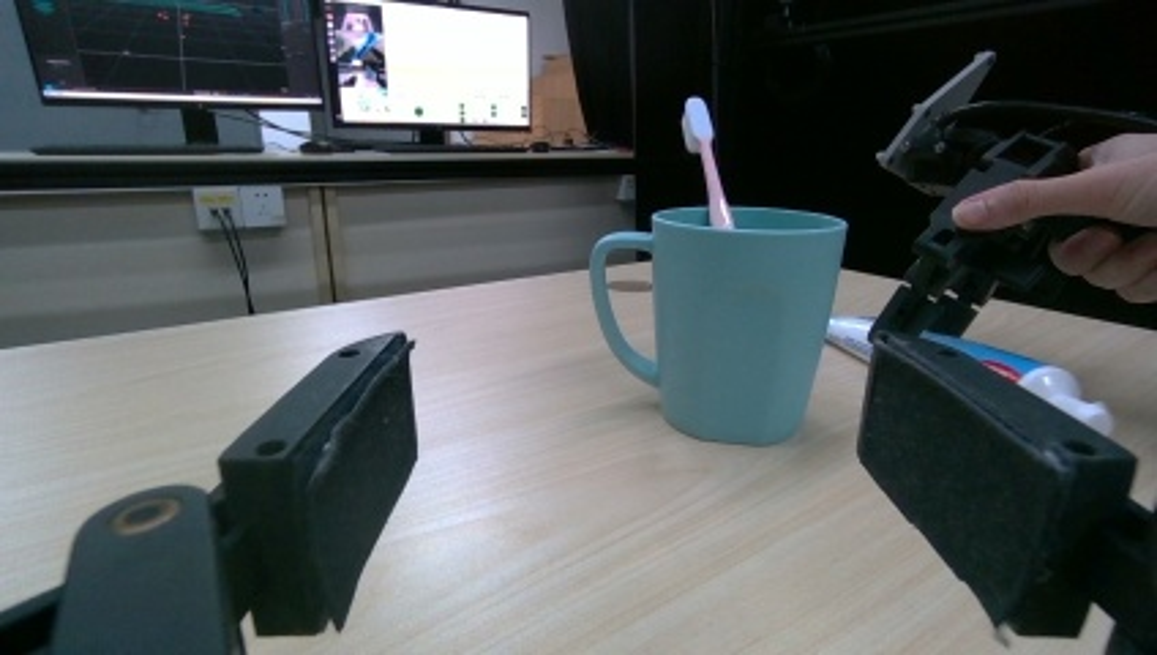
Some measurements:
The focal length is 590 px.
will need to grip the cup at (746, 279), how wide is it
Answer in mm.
~107 millimeters.

